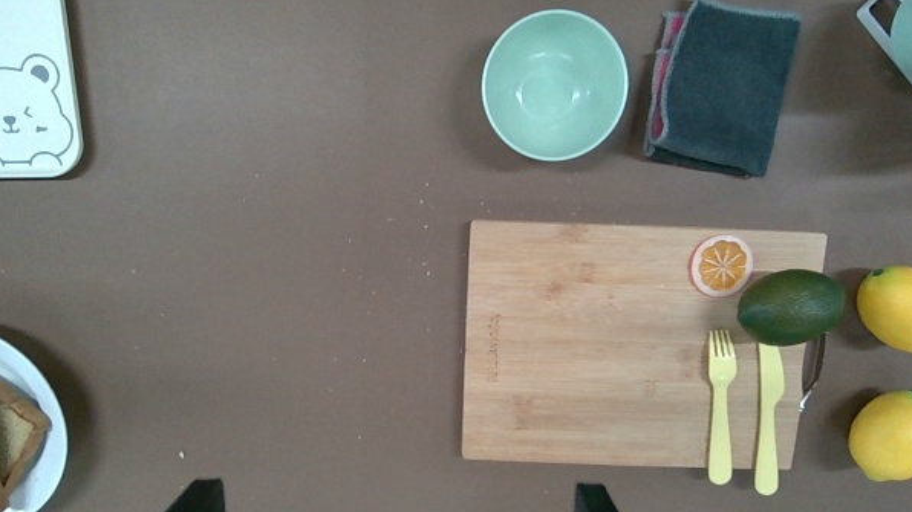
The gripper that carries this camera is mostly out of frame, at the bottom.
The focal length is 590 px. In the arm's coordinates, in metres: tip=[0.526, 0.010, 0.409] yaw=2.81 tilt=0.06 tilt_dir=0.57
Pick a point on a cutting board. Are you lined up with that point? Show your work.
Cutting board: pixel (588, 326)
Going straight down, the gripper lands at: (445, 273)
Offset right in the picture ≈ 0.136 m
Offset up in the picture ≈ -0.050 m
Picture right, in the arm's axes = (cos(yaw), sin(yaw)) = (cos(2.81), sin(2.81)) = (-0.946, 0.326)
Picture up, in the arm's axes = (-sin(yaw), cos(yaw)) = (-0.326, -0.946)
Move = offset right × picture right + offset up × picture up = 0.136 × (-0.946, 0.326) + (-0.050) × (-0.326, -0.946) = (-0.112, 0.092) m
Target = tip + move = (0.526, 0.010) + (-0.112, 0.092) = (0.414, 0.102) m
Distance to move = √((-0.112)² + 0.092²) = 0.145 m
Lined up (within 0.02 m)? 0.145 ≥ 0.02, so no
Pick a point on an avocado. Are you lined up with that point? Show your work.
Avocado: pixel (788, 306)
Going straight down, the gripper lands at: (445, 273)
Offset right in the picture ≈ 0.291 m
Offset up in the picture ≈ -0.021 m
Picture right, in the arm's axes = (cos(yaw), sin(yaw)) = (cos(2.81), sin(2.81)) = (-0.946, 0.326)
Picture up, in the arm's axes = (-sin(yaw), cos(yaw)) = (-0.326, -0.946)
Move = offset right × picture right + offset up × picture up = 0.291 × (-0.946, 0.326) + (-0.021) × (-0.326, -0.946) = (-0.268, 0.115) m
Target = tip + move = (0.526, 0.010) + (-0.268, 0.115) = (0.258, 0.125) m
Distance to move = √((-0.268)² + 0.115²) = 0.292 m
Lined up (within 0.02 m)? 0.292 ≥ 0.02, so no
